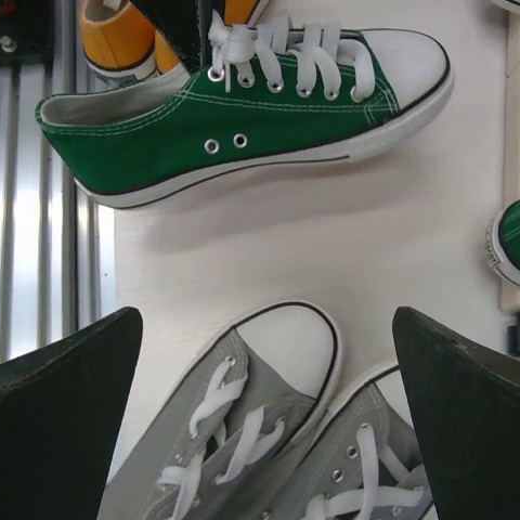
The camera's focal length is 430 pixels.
Which side of the grey shoe located at (251, 400) are the jaws on in the picture, left or right? Answer: Right
Looking at this image, is the green shoe located at (314, 92) to the left of the gripper? Answer: No
What direction should the gripper shift laterally to get farther from the white toe cap located at (293, 338)? Answer: Left
Image-space vertical direction needed to move the green shoe located at (314, 92) onto the grey shoe located at (251, 400): up or down? Answer: Down
